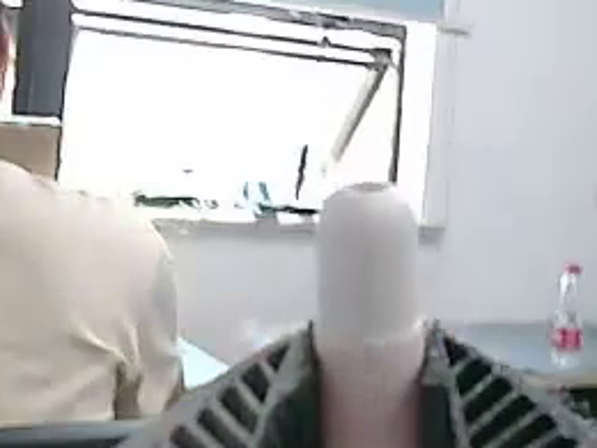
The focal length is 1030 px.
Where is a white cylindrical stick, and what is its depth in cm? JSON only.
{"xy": [366, 283], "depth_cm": 12.6}
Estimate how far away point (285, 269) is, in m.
2.48
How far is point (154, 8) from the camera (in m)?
2.37
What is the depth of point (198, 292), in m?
2.39
